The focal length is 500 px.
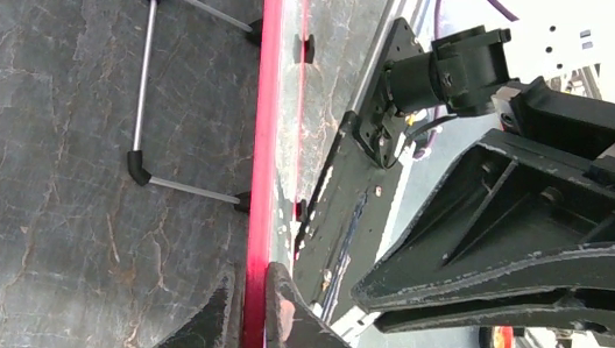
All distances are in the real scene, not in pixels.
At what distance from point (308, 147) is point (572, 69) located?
0.25m

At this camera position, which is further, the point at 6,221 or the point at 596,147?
the point at 6,221

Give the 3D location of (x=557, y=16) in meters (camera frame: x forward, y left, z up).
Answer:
(0.486, -0.223, 0.141)

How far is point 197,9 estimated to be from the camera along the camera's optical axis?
0.41 metres

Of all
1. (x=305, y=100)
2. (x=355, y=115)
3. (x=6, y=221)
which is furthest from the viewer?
(x=355, y=115)

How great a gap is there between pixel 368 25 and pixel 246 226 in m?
0.31

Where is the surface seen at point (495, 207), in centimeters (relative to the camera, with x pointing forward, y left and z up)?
(19.2, -6.8, -1.3)

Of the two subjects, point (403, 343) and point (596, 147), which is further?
point (403, 343)

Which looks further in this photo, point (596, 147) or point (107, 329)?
point (107, 329)

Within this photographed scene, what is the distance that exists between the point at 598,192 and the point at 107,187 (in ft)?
0.93

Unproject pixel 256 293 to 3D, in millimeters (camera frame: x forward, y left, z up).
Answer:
(115, 12, -28)

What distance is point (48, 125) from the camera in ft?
1.01

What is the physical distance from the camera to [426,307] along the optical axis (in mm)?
198

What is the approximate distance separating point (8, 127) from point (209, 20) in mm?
193

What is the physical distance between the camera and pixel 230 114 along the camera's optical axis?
0.43m

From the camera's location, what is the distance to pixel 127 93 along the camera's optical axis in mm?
355

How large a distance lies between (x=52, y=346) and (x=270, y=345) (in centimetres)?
26.3

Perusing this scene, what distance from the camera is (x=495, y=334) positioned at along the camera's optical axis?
739mm

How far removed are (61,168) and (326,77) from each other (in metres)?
0.31

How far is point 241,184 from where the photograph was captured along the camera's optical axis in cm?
43.0

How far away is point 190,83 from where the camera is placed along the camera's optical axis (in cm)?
40.0

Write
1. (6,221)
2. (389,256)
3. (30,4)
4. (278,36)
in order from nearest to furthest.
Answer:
(278,36) < (389,256) < (6,221) < (30,4)

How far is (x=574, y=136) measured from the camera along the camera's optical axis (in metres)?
0.18
